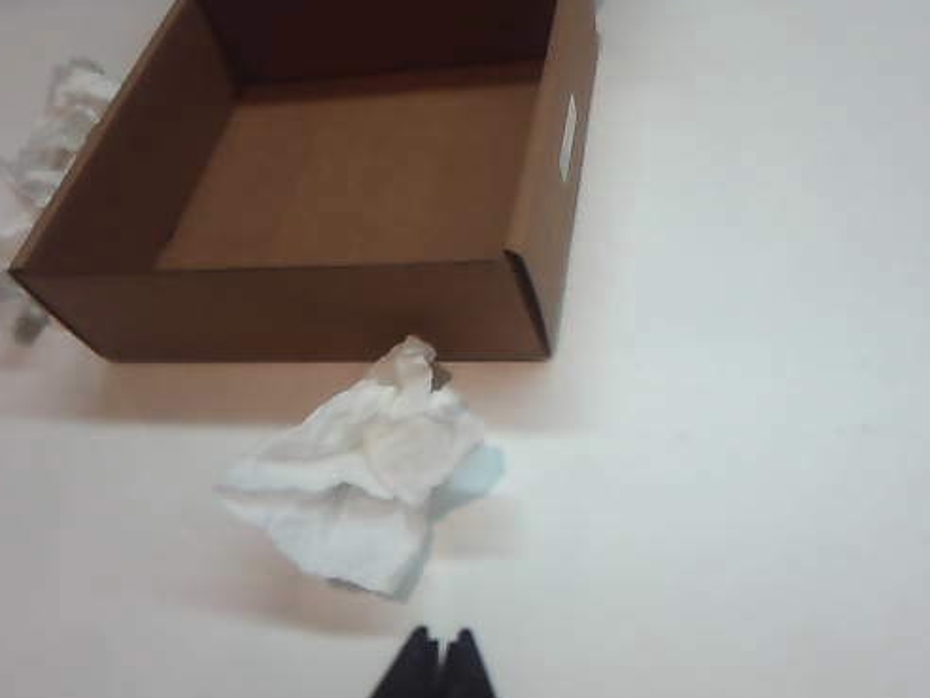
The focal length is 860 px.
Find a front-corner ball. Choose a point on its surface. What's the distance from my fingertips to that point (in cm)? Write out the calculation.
Where the fingertips would meet: pixel (444, 665), depth ~ 9.6 cm
Front-corner ball: pixel (363, 475), depth ~ 29.0 cm
Ahead = object depth - fingertip depth = 29.0 - 9.6 = 19.4 cm
Right of the fingertips ~ -4.6 cm
Down from the fingertips ~ 1.2 cm
Straight-line distance = sqrt(ahead**2 + right**2 + down**2) = sqrt(19.4**2 + (-4.6)**2 + 1.2**2) = 20.0 cm
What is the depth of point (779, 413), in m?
0.291
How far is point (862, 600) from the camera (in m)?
0.251
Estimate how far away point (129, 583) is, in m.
0.311
